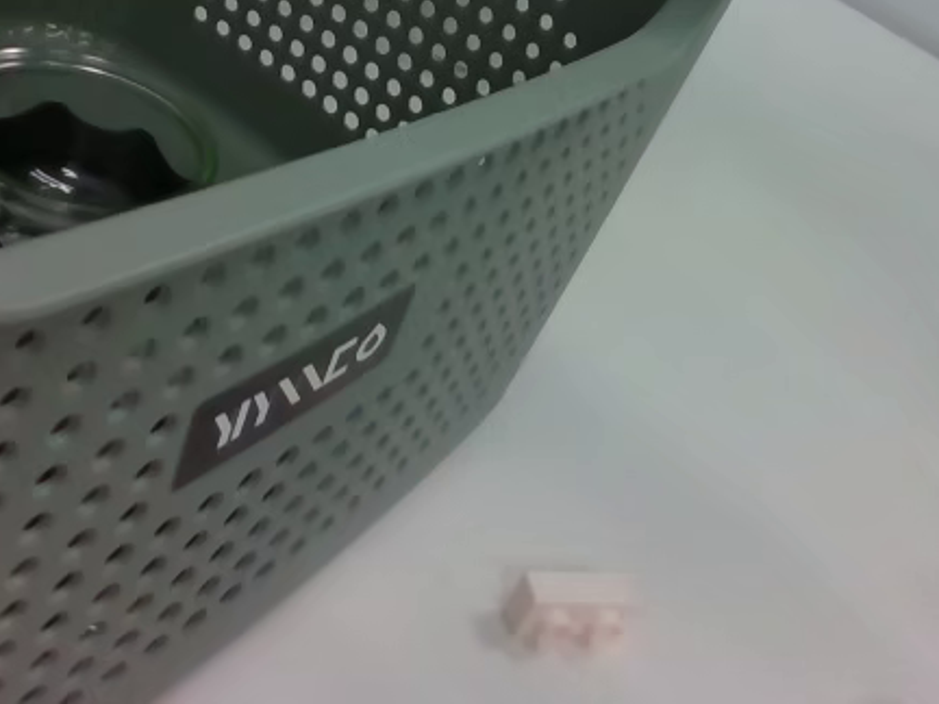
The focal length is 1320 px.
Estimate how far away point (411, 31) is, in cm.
42.7
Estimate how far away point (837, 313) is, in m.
0.54
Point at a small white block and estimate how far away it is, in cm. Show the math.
Position in the image: (564, 609)
Opposite edges: (500, 609), (626, 616)
Size in pixels = sqrt((626 - 500)**2 + (616 - 609)**2) = 126 px
Actual size ~ 3.4 cm
Depth = focal length * actual size / size in pixels = 1320 * 3.4 / 126 = 35.6 cm
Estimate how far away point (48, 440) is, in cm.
18.4
